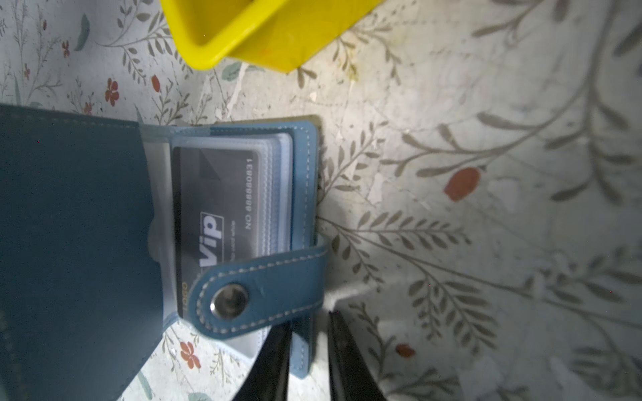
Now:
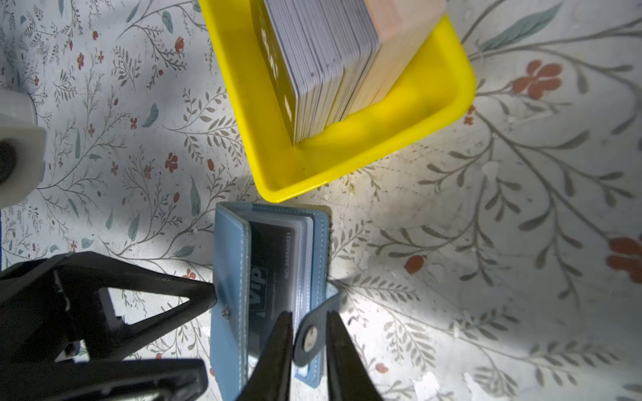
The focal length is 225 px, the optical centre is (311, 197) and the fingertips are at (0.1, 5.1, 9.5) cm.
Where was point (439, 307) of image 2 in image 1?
[508, 251]
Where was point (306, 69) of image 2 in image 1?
out of view
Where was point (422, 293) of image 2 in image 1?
[477, 232]
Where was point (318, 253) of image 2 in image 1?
[303, 189]
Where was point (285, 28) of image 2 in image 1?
out of view
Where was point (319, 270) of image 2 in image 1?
[304, 213]
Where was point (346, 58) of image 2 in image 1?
out of view
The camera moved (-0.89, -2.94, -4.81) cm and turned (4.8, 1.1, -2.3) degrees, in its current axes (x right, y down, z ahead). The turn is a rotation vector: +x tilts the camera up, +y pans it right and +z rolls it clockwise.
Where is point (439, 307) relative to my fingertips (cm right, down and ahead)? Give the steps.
Match in image 1: (508, 251)
Lens distortion: small
With the camera's turn undone = (508, 251) rotated by (-4.8, -1.1, 2.3) degrees = (503, 278)
Shift in x = 503 − 439 = 64 px
Pixels from centre = 503 − 311 = 192 px
Depth = (focal length × move right − pixels from centre × move ahead) ÷ shift = (225 × (-0.89) − 192 × (-4.81)) ÷ 64 = (-200.25 − (-923.52)) ÷ 64 = 723.27 ÷ 64 = 11.3 cm
Right of the camera ≈ 6.5 cm
Down from the camera ≈ 5.2 cm
From the fingertips = (right, down, depth) − fingertips = (6.5, 5.2, 11.3) − (0.1, 5.1, 9.5) = (6.4, 0.1, 1.8) cm
Between the fingers? no
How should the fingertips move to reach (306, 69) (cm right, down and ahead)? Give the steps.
Match in image 1: out of view, so can't triangulate
Depth by eye ≈ 8.9 cm
Right of the camera ≈ -0.2 cm
Down from the camera ≈ -4.7 cm
From the fingertips = (right, down, depth) − fingertips = (-0.2, -4.7, 8.9) − (0.1, 5.1, 9.5) = (-0.3, -9.8, -0.6) cm
Between the fingers? no
